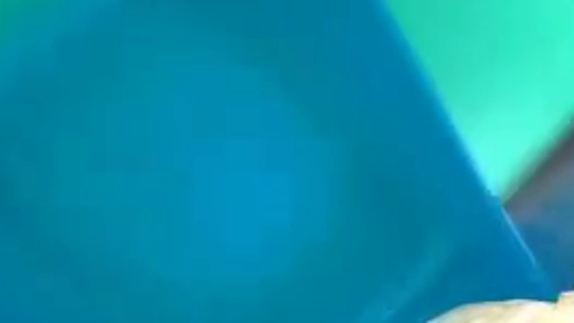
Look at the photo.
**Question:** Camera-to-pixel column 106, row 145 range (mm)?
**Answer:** 237mm

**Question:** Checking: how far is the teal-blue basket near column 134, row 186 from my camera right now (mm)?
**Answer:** 245mm

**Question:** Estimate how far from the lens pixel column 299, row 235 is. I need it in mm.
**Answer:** 275mm

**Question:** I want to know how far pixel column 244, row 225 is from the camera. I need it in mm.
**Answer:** 265mm

